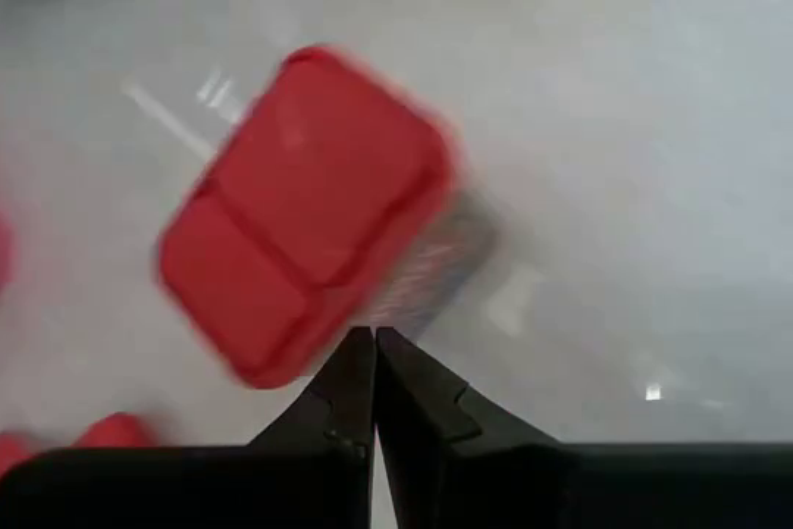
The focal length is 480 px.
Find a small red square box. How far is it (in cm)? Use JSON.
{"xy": [320, 191], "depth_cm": 8.7}
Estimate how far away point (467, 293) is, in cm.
15.8
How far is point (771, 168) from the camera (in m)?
0.128
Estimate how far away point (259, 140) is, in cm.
9.4
